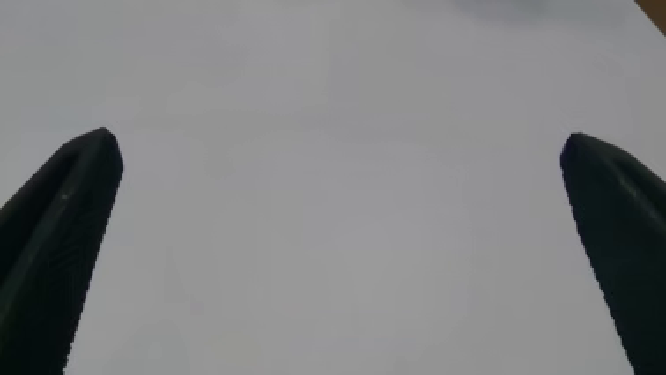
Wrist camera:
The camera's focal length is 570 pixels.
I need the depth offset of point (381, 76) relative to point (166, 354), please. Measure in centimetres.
15.8 cm

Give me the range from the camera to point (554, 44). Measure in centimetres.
43.3 cm

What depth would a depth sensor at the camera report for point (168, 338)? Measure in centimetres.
23.2 cm

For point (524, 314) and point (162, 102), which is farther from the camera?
Point (162, 102)

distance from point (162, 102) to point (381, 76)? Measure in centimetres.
14.4 cm

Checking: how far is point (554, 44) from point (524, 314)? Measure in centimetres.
25.1 cm

